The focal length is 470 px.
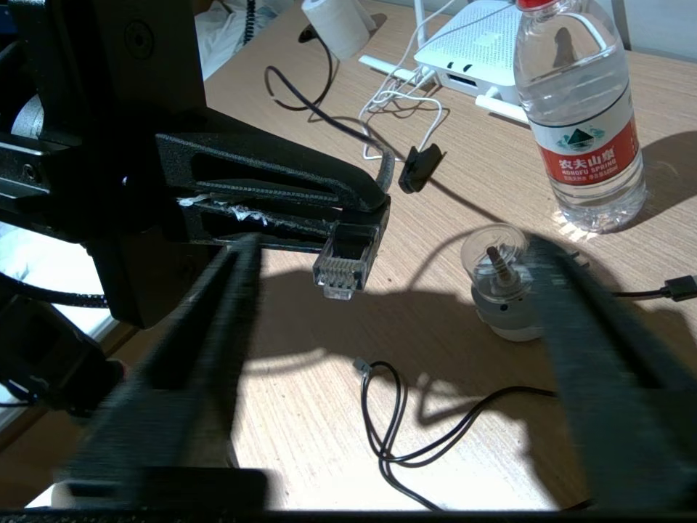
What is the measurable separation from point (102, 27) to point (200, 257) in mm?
86

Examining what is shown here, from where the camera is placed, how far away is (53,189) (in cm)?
15.0

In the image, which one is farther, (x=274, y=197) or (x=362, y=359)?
(x=362, y=359)

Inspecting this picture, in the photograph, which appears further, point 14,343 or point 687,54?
point 14,343

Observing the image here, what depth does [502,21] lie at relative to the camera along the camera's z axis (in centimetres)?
54.0

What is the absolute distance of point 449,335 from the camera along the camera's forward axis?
38.6 centimetres

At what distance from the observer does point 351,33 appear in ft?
2.549

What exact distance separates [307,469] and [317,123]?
0.504m

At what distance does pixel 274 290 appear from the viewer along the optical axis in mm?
543

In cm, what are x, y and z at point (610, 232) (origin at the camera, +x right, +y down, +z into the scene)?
(20.4, -2.2, 36.0)

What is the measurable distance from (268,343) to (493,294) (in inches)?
10.29

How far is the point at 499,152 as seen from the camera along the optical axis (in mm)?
477

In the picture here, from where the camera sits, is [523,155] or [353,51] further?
[353,51]

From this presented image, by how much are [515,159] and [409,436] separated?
27.9 cm

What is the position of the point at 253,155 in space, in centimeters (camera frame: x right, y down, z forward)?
(-2.8, -3.1, 14.0)

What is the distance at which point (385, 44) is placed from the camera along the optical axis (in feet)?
2.442

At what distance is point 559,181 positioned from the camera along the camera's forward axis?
0.337m
